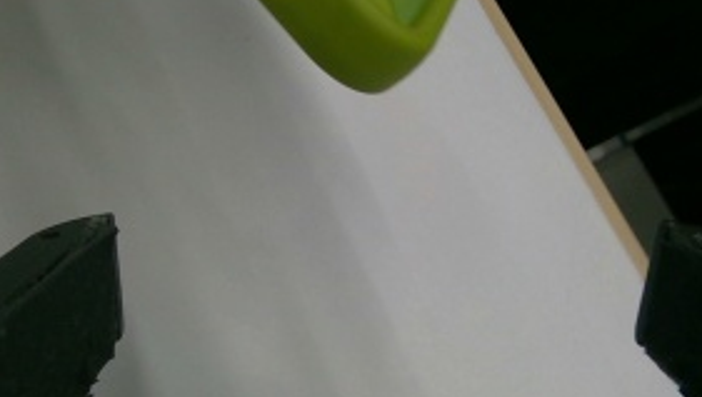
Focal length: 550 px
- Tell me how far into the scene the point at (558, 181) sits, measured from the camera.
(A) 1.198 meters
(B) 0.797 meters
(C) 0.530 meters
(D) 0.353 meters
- (D)
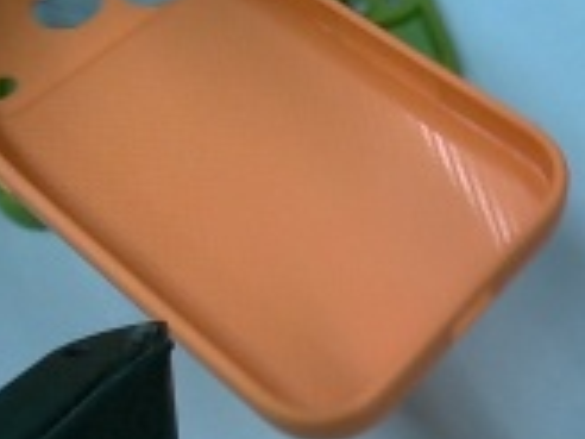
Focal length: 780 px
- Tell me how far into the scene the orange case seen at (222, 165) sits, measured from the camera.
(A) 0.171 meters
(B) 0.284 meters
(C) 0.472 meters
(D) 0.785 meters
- (A)
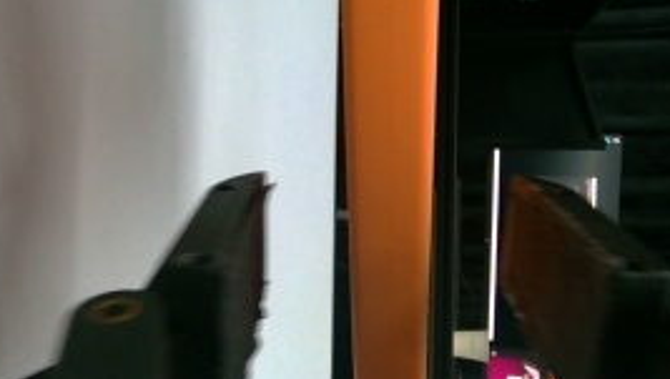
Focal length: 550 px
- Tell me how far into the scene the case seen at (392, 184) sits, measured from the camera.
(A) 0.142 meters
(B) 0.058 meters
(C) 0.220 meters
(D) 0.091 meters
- (D)
